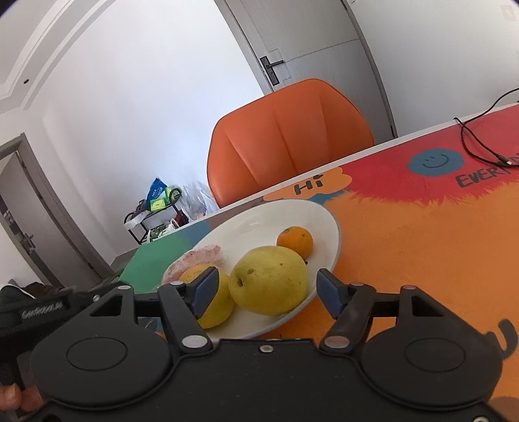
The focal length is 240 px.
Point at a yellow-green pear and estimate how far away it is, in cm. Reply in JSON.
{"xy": [269, 281], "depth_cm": 17.6}
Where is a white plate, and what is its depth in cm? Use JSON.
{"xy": [321, 214], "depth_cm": 25.5}
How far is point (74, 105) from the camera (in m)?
1.585
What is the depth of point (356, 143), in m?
0.568
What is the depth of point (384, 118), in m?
1.660
